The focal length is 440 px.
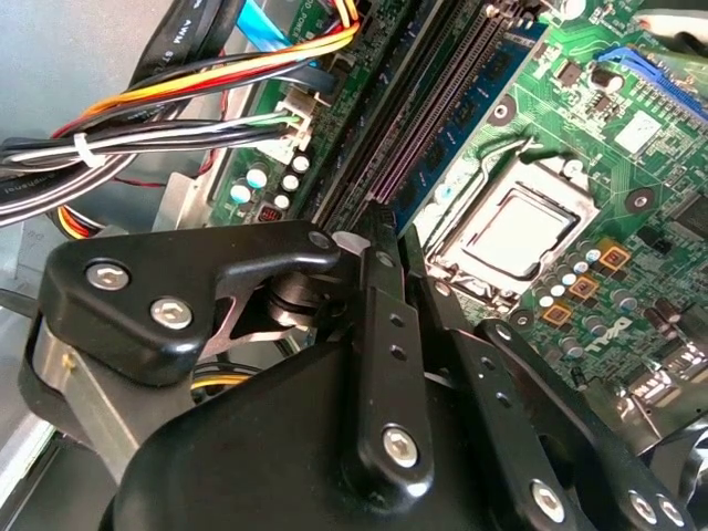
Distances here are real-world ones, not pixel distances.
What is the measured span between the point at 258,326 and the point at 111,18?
134 mm

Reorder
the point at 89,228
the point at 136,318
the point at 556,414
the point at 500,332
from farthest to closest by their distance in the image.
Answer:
the point at 89,228 > the point at 500,332 > the point at 556,414 > the point at 136,318

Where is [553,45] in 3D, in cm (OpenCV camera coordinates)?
(7.0, -7.5, 15.0)

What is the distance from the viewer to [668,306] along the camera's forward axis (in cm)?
20.5

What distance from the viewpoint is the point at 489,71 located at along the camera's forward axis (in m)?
0.145

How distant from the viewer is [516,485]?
6.8cm

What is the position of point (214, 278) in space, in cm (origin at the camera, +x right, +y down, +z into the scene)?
(-2.7, 0.3, 8.6)

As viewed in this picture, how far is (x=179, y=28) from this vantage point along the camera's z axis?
0.330ft

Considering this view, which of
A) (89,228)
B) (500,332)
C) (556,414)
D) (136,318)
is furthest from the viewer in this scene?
(89,228)

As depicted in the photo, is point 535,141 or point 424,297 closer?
point 424,297

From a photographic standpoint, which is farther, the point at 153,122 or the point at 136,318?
the point at 153,122

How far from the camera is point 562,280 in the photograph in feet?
0.642

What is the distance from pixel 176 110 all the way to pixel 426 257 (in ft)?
0.383

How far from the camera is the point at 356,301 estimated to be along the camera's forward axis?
0.107 meters

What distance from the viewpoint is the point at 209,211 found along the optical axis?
0.192 m

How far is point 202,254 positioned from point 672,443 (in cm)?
21.0

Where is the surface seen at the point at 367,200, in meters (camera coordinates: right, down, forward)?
(0.006, -0.025, 0.178)

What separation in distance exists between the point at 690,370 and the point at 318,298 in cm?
21.9

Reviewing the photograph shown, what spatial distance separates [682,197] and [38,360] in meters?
0.224

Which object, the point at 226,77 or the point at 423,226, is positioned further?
the point at 423,226

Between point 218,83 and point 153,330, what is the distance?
0.227 ft

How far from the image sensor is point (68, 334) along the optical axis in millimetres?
70

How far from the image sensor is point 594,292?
20.9 centimetres
